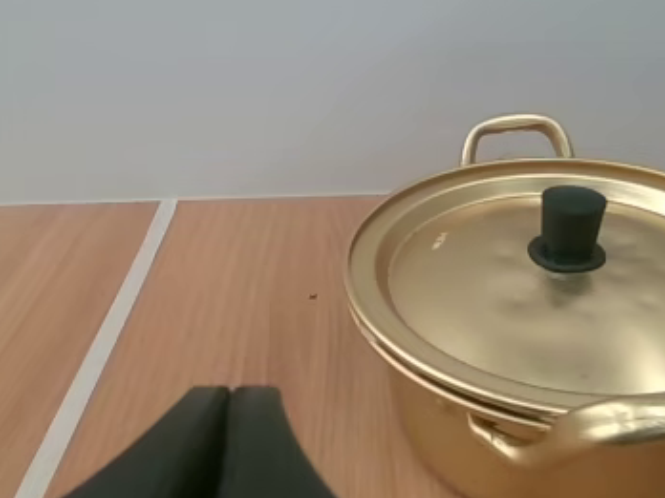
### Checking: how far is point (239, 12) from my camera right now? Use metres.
0.439

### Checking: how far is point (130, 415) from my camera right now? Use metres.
0.327

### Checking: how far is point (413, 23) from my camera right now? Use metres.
0.440

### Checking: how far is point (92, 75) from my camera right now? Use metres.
0.465

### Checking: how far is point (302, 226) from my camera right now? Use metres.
0.468

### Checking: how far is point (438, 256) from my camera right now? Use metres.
0.291

